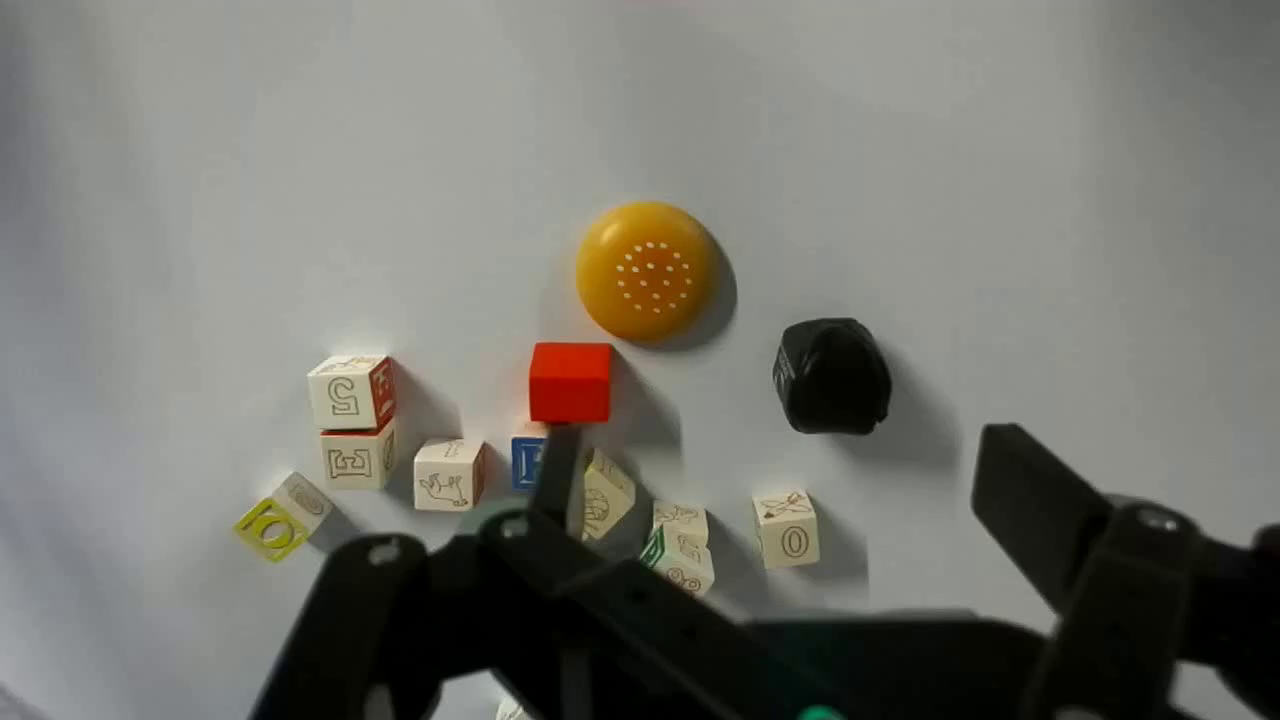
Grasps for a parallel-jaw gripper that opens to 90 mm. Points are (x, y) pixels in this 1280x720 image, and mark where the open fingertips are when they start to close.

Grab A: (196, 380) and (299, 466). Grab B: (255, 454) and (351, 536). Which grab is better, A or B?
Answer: B

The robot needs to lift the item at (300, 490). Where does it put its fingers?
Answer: [[239, 459], [346, 550]]

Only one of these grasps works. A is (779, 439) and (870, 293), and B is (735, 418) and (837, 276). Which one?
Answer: A

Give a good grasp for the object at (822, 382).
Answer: [[756, 369], [894, 366]]

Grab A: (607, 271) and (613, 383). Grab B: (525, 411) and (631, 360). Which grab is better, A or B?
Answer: B

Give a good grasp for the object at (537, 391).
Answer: [[547, 317], [593, 433]]

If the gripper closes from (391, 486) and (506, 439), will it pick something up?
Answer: No

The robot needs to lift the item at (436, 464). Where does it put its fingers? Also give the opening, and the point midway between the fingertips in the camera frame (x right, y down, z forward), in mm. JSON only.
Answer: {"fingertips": [[437, 403], [469, 519]], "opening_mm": 71, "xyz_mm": [-103, 53, 396]}

